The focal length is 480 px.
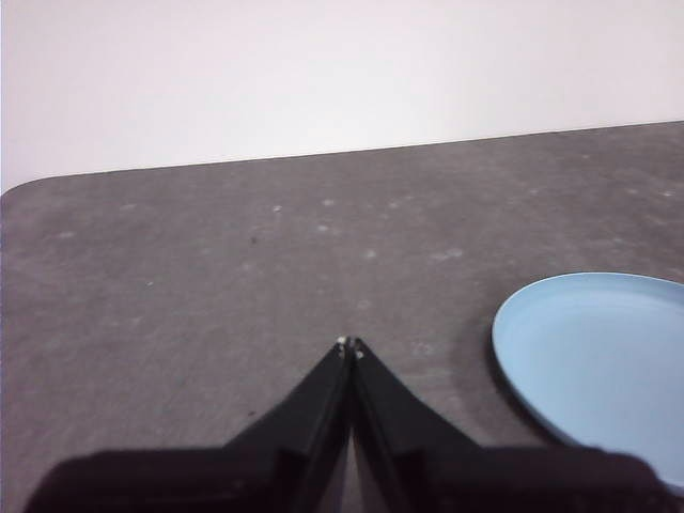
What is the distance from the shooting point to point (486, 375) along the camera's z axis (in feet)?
1.11

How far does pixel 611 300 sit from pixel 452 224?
0.19 meters

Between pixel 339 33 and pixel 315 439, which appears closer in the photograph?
pixel 315 439

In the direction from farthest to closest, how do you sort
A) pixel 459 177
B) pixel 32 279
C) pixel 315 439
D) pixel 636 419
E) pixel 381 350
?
pixel 459 177
pixel 32 279
pixel 381 350
pixel 636 419
pixel 315 439

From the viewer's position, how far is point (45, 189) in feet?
2.23

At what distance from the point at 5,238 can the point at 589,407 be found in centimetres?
59.9

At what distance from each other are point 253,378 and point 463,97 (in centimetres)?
60.9

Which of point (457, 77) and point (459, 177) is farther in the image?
point (457, 77)

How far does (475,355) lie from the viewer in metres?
0.36

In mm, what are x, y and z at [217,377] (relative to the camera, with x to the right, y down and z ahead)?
(-94, 85, 343)

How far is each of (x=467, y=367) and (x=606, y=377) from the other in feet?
0.30

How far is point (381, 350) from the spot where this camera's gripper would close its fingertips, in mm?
236

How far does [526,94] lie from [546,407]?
0.63 meters

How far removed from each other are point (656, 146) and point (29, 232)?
0.88 meters

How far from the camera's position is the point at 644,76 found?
819 millimetres

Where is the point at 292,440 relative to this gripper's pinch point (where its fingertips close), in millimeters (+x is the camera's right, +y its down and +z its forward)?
(-9, 3, -53)

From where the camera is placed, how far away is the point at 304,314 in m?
0.41

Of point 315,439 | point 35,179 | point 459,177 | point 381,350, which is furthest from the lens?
point 35,179

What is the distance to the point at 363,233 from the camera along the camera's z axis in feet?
1.75

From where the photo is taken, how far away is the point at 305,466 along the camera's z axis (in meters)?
0.07

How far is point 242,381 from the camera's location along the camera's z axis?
0.34 meters

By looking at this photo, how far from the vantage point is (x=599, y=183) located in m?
0.64

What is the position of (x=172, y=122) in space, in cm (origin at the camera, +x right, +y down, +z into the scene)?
(-26.1, -19.9, 71.7)

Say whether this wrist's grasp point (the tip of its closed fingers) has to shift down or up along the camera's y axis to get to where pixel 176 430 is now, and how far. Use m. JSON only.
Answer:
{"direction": "down", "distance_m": 0.081}

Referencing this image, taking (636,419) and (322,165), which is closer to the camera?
(636,419)

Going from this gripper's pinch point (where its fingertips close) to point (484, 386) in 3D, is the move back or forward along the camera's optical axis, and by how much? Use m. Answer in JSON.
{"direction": "forward", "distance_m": 0.196}

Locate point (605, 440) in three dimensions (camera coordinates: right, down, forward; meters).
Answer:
(0.148, 0.107, 0.284)
